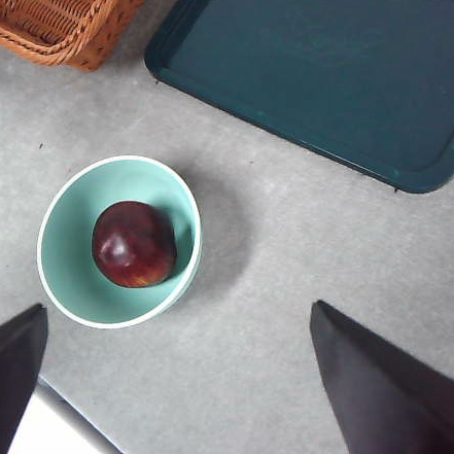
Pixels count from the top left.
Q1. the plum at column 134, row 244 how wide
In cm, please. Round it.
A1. about 6 centimetres

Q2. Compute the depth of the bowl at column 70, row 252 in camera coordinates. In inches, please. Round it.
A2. about 14 inches

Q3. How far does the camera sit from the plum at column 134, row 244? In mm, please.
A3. about 305 millimetres

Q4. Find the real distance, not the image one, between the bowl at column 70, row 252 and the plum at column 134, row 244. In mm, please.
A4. about 64 millimetres

